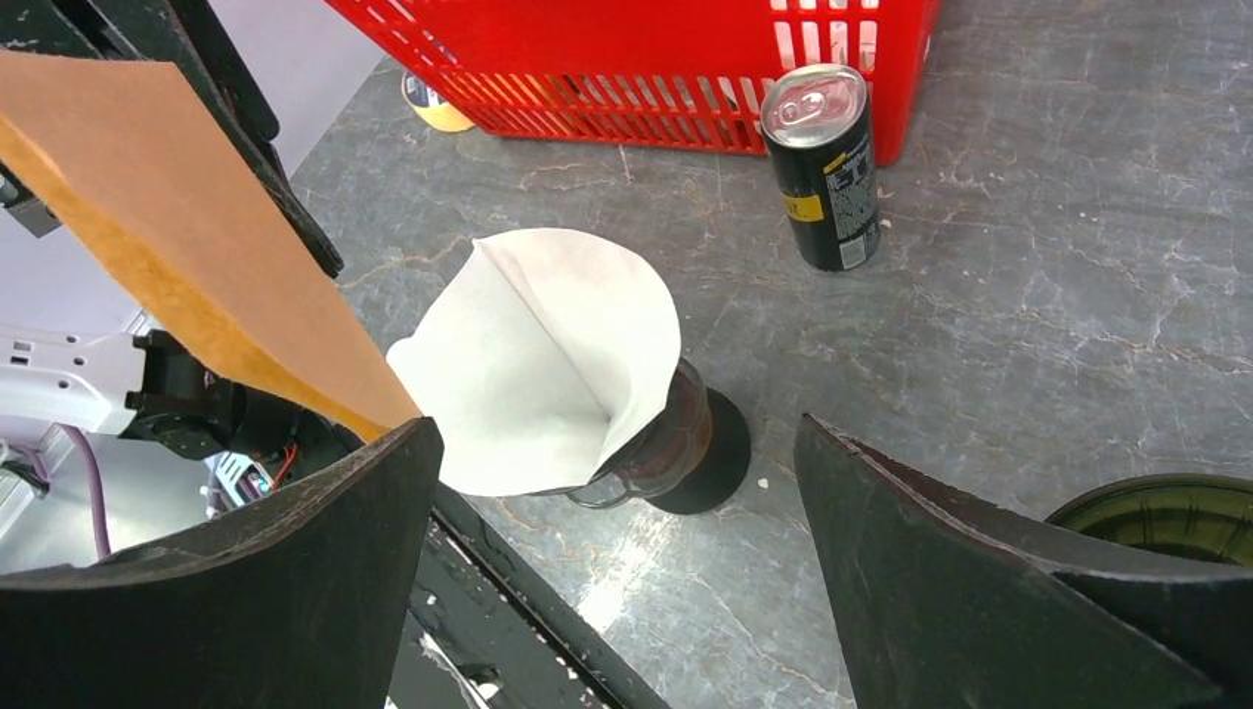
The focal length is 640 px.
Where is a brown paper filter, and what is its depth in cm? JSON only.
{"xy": [115, 146], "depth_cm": 8.8}
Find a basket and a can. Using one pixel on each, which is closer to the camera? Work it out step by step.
Basket: pixel (637, 73), depth ≈ 43.0 cm
Can: pixel (816, 107), depth ≈ 33.2 cm
Depths: 33.2 < 43.0
Closer: can
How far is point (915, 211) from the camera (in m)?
0.445
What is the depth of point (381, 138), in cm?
68.9
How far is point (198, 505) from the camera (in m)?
0.614
